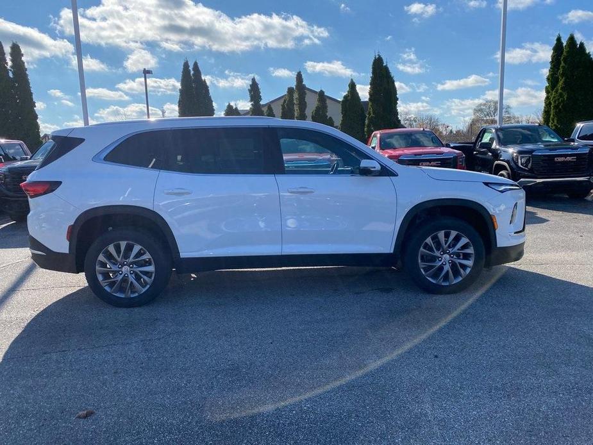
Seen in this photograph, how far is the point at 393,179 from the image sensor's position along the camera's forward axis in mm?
4906

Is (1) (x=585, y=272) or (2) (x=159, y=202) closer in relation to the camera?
(2) (x=159, y=202)

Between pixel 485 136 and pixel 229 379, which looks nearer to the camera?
pixel 229 379

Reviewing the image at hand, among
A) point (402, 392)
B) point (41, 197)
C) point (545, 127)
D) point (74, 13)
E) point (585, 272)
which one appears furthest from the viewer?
point (74, 13)

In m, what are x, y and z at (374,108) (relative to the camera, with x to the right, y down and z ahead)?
(4.37, -6.36, 26.27)

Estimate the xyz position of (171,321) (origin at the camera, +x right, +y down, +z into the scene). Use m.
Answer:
(-1.21, 0.96, 4.54)

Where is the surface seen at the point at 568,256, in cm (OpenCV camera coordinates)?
(381, 48, 657)

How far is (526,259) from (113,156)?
5.46m

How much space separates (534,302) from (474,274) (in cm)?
64

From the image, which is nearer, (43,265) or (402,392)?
(402,392)

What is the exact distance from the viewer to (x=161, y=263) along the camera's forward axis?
481 cm

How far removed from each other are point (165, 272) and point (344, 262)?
187cm

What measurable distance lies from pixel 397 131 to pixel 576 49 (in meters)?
12.7

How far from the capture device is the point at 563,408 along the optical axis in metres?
2.93

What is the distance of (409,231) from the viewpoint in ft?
16.7

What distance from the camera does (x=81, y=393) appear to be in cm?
326

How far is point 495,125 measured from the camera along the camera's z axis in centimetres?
1245

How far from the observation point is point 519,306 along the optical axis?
4.71 metres

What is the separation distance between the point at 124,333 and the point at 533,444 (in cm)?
333

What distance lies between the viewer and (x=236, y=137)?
4.94 meters

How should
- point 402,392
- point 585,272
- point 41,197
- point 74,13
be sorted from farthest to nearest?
point 74,13, point 585,272, point 41,197, point 402,392

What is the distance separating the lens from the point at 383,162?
4961 millimetres

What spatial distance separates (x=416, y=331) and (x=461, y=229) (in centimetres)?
139
